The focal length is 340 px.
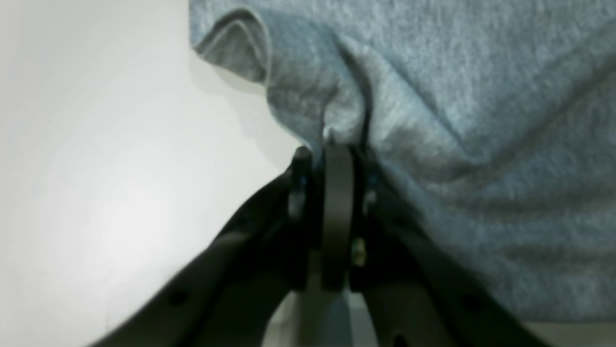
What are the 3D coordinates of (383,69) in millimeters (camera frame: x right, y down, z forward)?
(24, -32, 106)

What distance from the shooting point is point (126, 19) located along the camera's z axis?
0.14 meters

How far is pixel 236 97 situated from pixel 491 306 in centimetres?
11.4

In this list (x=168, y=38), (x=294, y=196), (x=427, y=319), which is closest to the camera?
(x=427, y=319)

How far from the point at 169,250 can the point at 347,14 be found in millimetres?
112

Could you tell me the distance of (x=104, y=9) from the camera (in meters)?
0.14

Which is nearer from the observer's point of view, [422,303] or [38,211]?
[422,303]

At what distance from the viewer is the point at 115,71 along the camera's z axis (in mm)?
137

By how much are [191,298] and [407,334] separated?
0.04 m

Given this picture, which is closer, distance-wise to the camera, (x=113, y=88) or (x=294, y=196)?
(x=294, y=196)

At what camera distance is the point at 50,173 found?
0.460ft

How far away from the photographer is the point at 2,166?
0.14 metres

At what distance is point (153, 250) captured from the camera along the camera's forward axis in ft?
0.46

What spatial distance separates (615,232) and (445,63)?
0.277 feet

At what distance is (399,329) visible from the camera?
0.243ft

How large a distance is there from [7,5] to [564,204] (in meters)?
0.22

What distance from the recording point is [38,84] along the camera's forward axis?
138mm

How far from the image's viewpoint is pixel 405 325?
0.07 meters

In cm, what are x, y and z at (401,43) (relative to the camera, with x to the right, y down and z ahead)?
(3.1, -4.3, 11.1)

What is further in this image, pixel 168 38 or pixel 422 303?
pixel 168 38

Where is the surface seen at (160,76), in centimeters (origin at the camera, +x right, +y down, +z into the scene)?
(-5.7, -3.7, 13.7)

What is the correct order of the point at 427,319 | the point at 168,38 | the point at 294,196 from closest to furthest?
1. the point at 427,319
2. the point at 294,196
3. the point at 168,38

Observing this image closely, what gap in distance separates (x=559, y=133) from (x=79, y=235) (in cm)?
18.5
